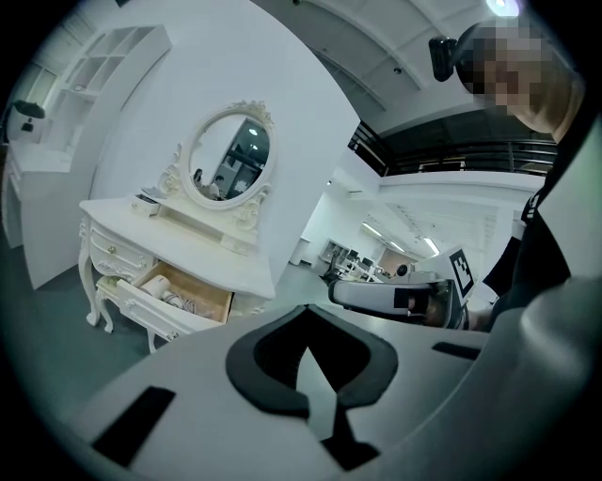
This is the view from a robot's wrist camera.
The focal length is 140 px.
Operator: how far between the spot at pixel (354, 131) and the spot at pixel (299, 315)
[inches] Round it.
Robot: Straight line: 51 inches.
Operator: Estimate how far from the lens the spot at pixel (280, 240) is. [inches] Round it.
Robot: I'd estimate 38 inches.
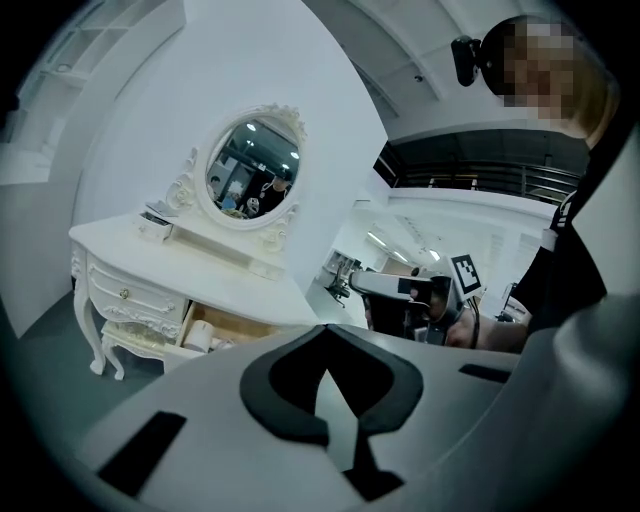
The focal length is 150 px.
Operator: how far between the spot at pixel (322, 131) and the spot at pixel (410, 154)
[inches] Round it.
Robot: Straight line: 155 inches.
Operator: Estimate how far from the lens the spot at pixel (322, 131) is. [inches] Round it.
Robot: I'd estimate 29 inches.
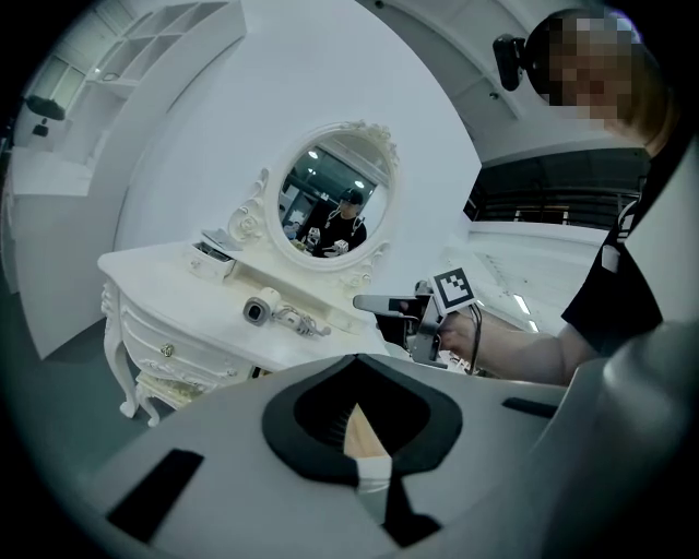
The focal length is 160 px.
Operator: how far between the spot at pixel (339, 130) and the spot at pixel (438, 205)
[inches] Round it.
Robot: Straight line: 24 inches.
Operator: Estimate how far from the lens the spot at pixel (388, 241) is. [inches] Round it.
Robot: I'd estimate 29 inches.
